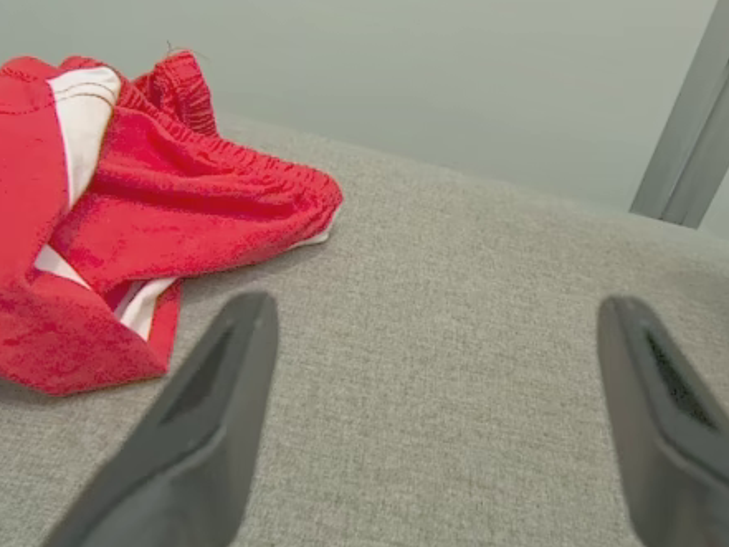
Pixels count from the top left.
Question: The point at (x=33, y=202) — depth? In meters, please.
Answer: Depth: 0.26 m.

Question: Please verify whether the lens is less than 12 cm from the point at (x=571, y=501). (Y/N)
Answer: N

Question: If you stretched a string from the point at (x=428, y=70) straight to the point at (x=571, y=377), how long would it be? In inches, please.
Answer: 19 in

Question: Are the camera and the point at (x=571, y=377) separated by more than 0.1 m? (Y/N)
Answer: Y

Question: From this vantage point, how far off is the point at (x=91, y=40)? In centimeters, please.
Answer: Around 76 cm.

